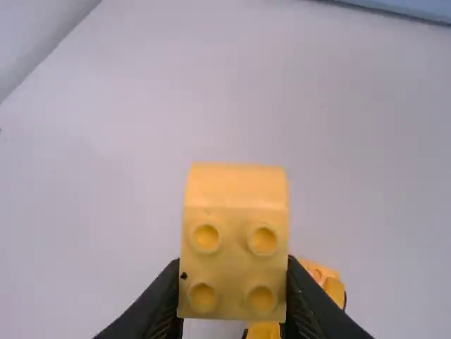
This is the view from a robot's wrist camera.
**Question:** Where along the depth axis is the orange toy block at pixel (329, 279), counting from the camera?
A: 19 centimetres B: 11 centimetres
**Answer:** A

